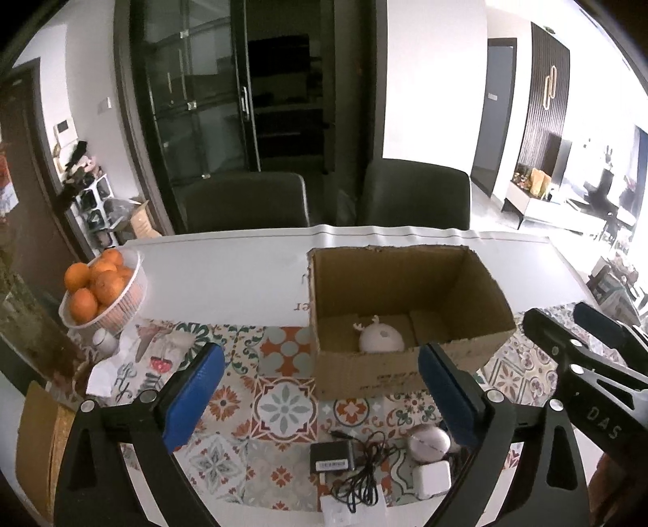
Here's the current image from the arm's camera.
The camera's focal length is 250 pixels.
Could you check which is nearer to the camera, the open cardboard box at pixel (405, 365) or the surface at (355, 295)? Reply in plain English. The open cardboard box at pixel (405, 365) sits closer.
Tell me the distance between the open cardboard box at pixel (405, 365) and the surface at (290, 82). Reply in plain English. Straight line: 114.5 inches.
Kindly provide the distance between the surface at (211, 314) and the surface at (139, 193). Reply in plain English. They're about 60.9 inches apart.
Figure out whether the surface at (139, 193) or the surface at (290, 82) is nearer the camera. Reply in plain English. It looks like the surface at (139, 193) is nearer.
What's the camera's distance to the surface at (486, 223)? Reply in plain English. The surface at (486, 223) sits about 80.5 inches away.
What is the depth value of the surface at (211, 314)? Reply in plain English. 17.0 inches from the camera.
Given 70 inches, is the surface at (342, 99) nearer the camera than that? True or false? True
How far is the surface at (188, 335) from me, looking through this camera? Reply in plain English. Close to 14.4 inches.
